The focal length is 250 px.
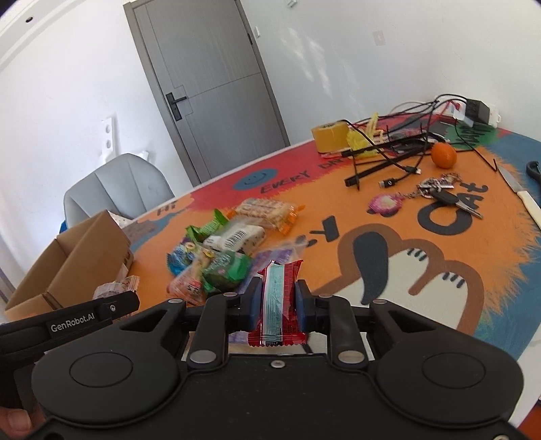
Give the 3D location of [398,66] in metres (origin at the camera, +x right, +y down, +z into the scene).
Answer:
(0.375, -0.490, 0.613)

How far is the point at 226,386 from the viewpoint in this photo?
0.154ft

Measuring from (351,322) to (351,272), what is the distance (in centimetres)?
15.0

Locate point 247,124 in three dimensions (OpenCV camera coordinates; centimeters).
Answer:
(-23.7, -76.9, 184.9)

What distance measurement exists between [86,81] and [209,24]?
3.397ft

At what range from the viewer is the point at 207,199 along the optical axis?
19.42 inches

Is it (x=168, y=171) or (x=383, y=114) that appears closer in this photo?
(x=383, y=114)

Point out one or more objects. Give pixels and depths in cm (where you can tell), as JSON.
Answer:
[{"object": "orange cartoon mat", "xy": [406, 237], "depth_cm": 23.1}, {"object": "box", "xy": [74, 257], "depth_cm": 22.7}, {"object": "knife", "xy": [526, 201]}]

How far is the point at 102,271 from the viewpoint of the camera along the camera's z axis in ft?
0.876

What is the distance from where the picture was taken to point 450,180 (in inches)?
10.87

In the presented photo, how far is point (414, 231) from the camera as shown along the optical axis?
23.4cm

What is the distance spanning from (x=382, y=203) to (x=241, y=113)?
1765mm

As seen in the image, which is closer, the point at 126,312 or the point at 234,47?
the point at 126,312

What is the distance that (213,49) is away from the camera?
151.3 centimetres

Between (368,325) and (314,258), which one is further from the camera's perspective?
(314,258)

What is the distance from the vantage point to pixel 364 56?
724 millimetres

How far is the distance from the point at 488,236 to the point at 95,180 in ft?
3.863

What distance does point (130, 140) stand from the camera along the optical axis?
5.228 ft
